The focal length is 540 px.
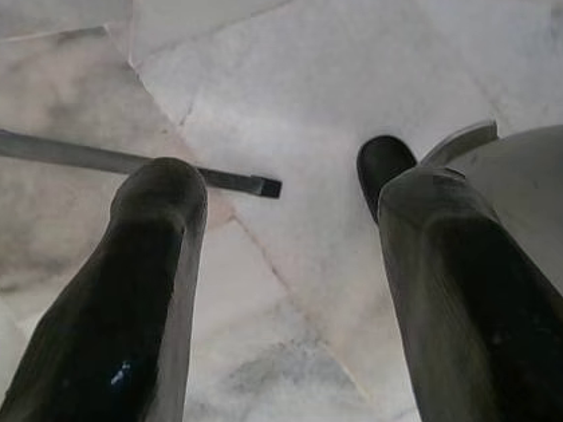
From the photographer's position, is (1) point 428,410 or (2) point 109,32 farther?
(2) point 109,32

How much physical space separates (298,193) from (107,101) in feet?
0.824

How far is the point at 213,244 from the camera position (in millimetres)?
624

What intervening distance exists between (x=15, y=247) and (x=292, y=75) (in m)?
0.388

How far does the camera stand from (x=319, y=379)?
2.069 ft

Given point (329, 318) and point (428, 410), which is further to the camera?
point (329, 318)

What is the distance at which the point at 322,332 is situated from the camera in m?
0.627

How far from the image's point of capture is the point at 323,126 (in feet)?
2.010

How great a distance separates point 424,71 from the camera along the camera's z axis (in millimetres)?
605

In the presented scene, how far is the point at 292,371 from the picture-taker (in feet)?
2.072

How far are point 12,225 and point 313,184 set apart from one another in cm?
36.2

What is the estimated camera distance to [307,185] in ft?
2.025

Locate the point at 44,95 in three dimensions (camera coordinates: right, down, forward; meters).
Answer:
(-0.286, -0.138, 0.624)

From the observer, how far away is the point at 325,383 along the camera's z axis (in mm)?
631

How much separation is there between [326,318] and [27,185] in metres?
0.385

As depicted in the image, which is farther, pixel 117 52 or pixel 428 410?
pixel 117 52

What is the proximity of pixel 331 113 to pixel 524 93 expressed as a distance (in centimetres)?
21.5

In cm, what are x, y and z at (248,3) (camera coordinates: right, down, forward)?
(-3.8, -24.1, 60.8)

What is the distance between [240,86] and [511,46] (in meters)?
0.307

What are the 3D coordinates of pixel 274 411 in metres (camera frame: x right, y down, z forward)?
(-0.010, 0.232, 0.636)

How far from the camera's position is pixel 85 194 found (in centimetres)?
61.8
